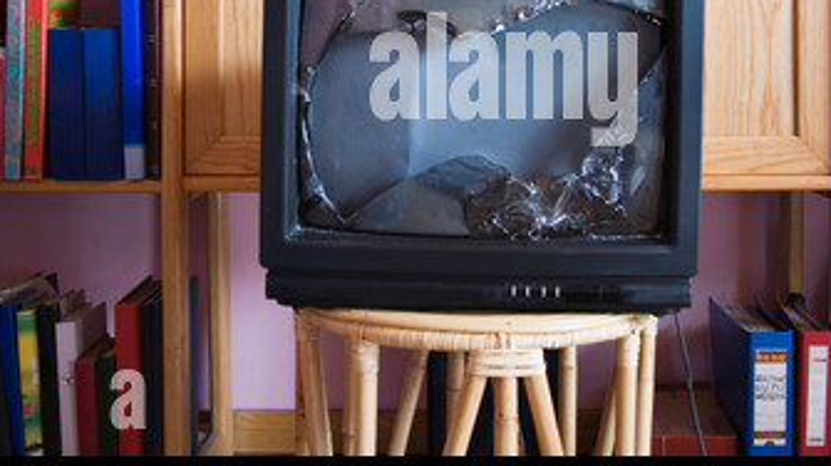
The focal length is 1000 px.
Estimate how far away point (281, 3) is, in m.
1.28
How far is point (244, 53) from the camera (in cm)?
158.5
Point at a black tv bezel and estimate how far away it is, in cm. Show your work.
Pixel: (489, 261)
Endpoints: (261, 147), (698, 137)
Apparent size = sqrt((698 - 261)**2 + (147 - 137)**2) = 437 px
Actual size ~ 55.5 cm
Distance from the camera = focal length * actual size / apparent size = 1000 * 55.5 / 437 = 127.0 cm
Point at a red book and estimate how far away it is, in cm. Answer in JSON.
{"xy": [35, 65], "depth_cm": 158.4}
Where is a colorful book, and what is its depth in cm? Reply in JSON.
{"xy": [132, 80], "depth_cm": 157.4}
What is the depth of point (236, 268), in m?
1.90
